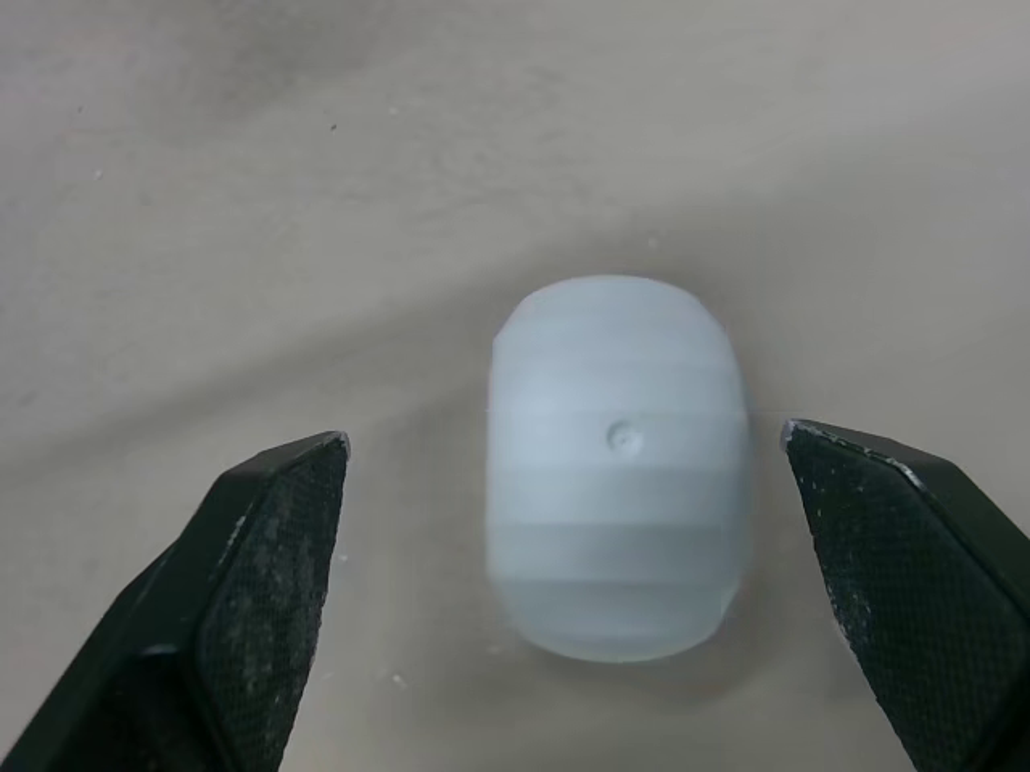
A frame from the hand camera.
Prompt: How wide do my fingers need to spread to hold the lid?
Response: around 3.8cm

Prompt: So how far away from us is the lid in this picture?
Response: around 8.6cm

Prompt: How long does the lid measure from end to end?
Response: around 6.0cm

